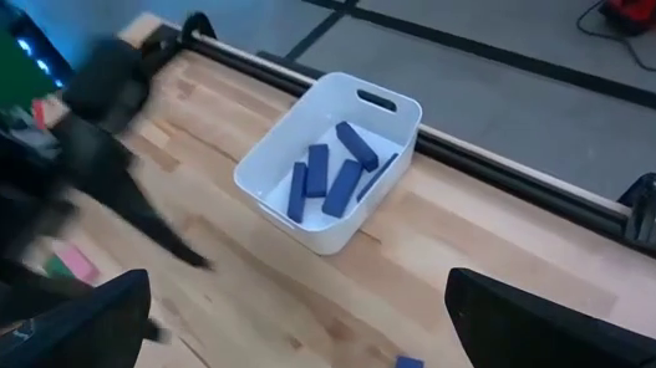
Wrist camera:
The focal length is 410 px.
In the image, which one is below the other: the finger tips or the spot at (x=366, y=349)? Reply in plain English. In the image, the spot at (x=366, y=349) is below the finger tips.
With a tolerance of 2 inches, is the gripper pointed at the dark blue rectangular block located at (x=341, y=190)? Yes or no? no
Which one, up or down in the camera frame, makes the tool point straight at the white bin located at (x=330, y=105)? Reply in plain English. Move up in the image.
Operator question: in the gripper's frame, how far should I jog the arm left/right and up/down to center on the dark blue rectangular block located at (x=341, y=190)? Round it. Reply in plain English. Move the gripper 3 inches to the right and 3 inches down.
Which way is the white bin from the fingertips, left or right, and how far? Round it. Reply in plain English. Best guess: 3 inches to the right.
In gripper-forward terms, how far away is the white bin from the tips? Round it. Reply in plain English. About 17 inches along the axis.
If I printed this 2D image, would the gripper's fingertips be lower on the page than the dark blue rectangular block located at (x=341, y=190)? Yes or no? Yes.
